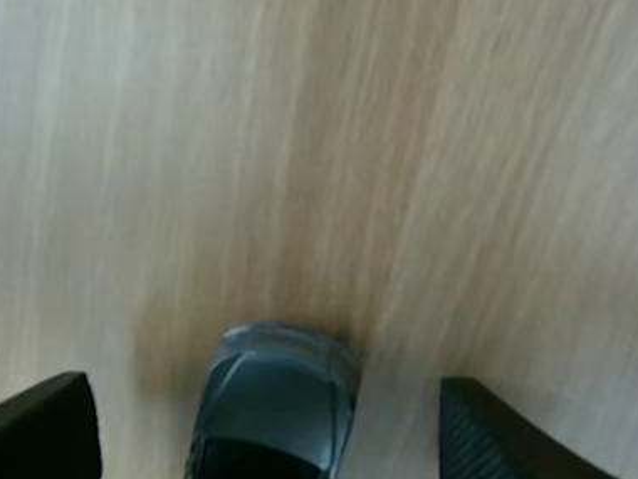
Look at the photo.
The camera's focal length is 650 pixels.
The depth at the car near (x=259, y=456) is 0.10 metres.
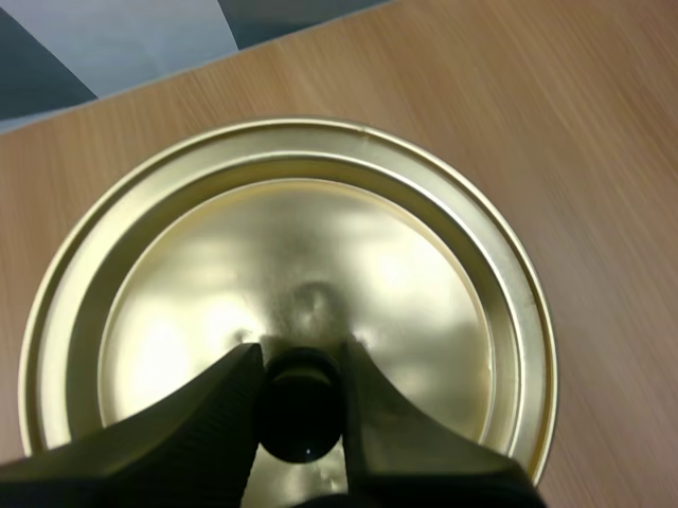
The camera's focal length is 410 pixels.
The depth at the lid near (x=424, y=265) is 0.15 metres.
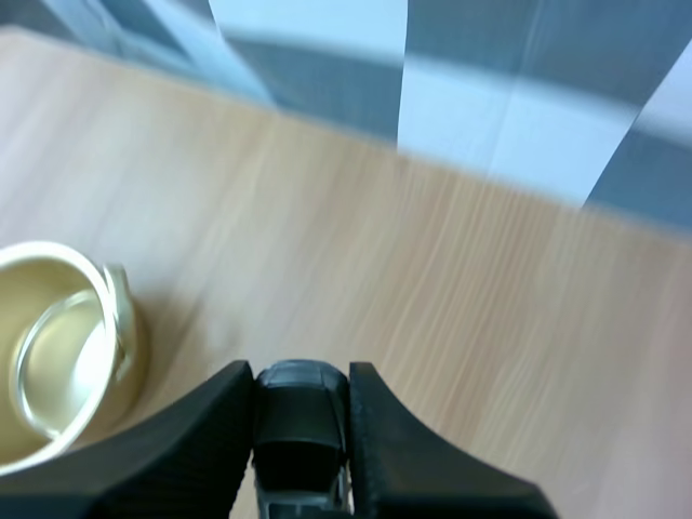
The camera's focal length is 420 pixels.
The depth at point (x=208, y=103) is 0.42 metres.
